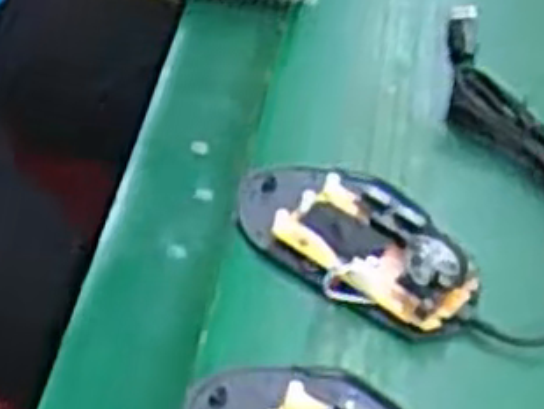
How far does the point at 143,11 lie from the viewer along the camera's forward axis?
1.047 meters

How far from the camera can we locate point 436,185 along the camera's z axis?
1.834 ft

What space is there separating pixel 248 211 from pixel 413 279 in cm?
7.7

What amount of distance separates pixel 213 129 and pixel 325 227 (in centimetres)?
8.4

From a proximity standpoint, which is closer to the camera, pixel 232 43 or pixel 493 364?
pixel 493 364

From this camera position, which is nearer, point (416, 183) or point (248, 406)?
point (248, 406)

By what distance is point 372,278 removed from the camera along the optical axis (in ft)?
1.590

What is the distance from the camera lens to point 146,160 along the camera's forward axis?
20.75 inches

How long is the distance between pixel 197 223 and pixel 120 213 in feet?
0.107

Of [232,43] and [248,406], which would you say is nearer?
[248,406]

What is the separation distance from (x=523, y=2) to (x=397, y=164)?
0.215 m

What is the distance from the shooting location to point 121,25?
1.035 meters

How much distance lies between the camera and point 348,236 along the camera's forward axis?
0.501m

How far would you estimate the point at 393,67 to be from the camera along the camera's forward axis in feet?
2.000

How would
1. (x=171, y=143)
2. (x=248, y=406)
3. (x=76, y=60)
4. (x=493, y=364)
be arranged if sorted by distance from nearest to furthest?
(x=248, y=406), (x=493, y=364), (x=171, y=143), (x=76, y=60)

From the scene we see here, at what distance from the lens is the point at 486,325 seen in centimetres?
48.7

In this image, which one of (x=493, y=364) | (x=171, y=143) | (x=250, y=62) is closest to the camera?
(x=493, y=364)

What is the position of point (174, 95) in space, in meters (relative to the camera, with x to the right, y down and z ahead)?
(-0.046, -0.051, 0.568)

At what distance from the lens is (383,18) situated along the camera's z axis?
0.646 metres

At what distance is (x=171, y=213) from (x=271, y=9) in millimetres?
163

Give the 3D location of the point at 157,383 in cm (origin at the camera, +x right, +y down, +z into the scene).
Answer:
(-4.2, 6.6, 44.2)

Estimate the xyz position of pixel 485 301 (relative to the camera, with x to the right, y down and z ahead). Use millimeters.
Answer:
(85, 39, 496)

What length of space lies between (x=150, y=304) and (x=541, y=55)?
34.6 centimetres
